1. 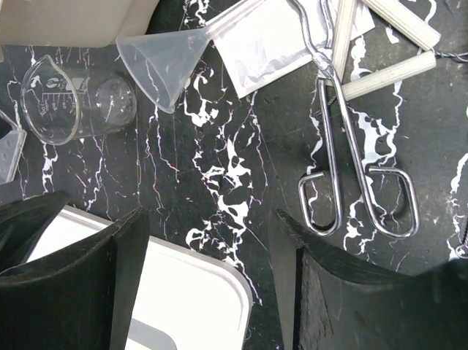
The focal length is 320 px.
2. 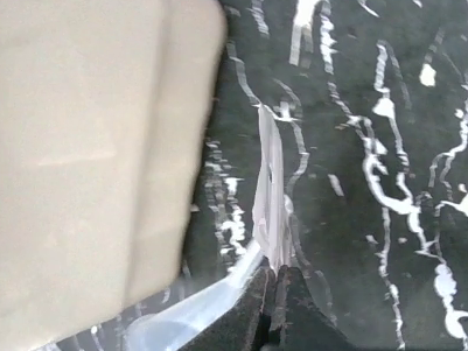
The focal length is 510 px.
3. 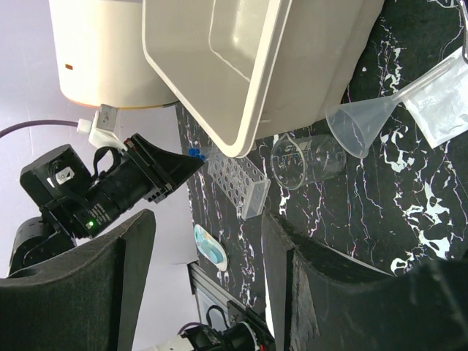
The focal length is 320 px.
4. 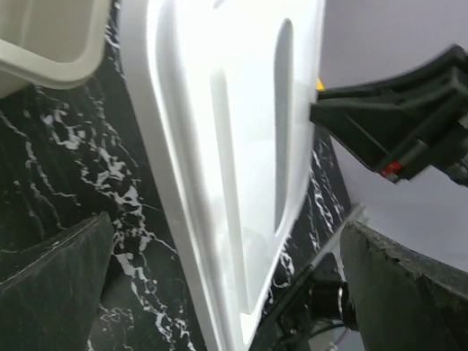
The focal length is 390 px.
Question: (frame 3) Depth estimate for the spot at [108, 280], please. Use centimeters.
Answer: 8.4

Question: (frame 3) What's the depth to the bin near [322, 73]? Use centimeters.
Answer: 29.4

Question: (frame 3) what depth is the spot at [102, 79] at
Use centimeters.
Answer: 51.3

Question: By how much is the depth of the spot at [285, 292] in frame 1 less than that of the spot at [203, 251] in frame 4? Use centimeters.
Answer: 7.3

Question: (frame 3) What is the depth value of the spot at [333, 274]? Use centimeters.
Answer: 6.9

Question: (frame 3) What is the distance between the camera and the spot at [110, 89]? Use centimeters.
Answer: 52.2

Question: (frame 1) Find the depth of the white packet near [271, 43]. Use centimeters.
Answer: 21.6

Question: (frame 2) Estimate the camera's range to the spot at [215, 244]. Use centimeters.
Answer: 28.0

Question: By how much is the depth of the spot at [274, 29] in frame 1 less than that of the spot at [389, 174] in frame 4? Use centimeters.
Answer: 10.5

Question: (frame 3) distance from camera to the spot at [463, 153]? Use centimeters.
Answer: 26.6

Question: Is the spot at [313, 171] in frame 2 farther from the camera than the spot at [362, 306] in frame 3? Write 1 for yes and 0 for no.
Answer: 1

